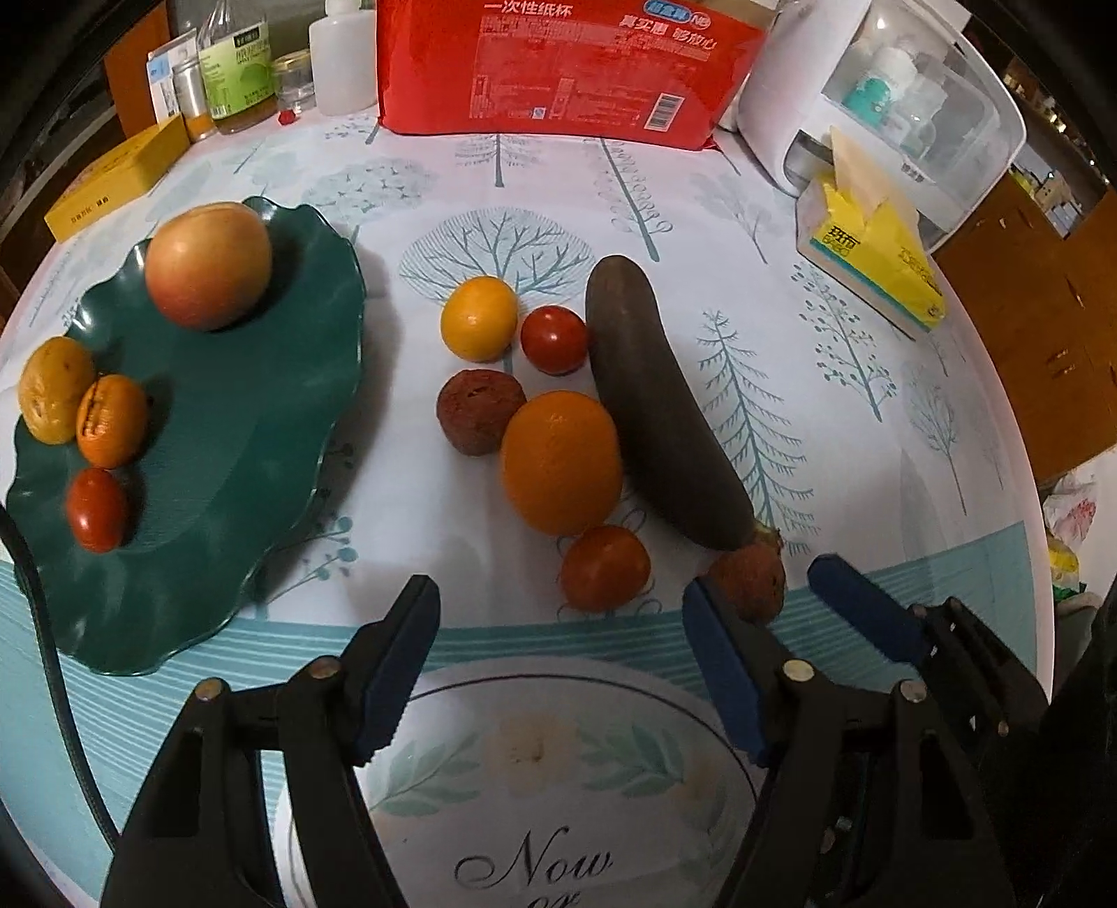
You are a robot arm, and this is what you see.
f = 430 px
A vertical line sweeps across the photo from right to left. Which does it reach last, the yellow fruit at column 479, row 318 or the dark banana?
Answer: the yellow fruit
Suppose someone pokes the yellow tissue pack so it slides right in the picture; does it go away from the centre or toward the centre of the frame?
Answer: away from the centre
To drag a cursor across this photo from the tomato at column 605, row 568 to the yellow tissue pack, which way would you move the mouse, left or right?
Answer: right
If the camera's near clipping plane were pushed steadily outward, which of the yellow fruit at column 479, row 318 or the yellow tissue pack would get clipped first?
Answer: the yellow fruit
Is it correct to say that the yellow tissue pack sits farther from the camera than the yellow fruit at column 479, row 318?
Answer: yes
Is the right half of the image free of the part of the green scalloped plate at column 231, row 447?
Answer: yes
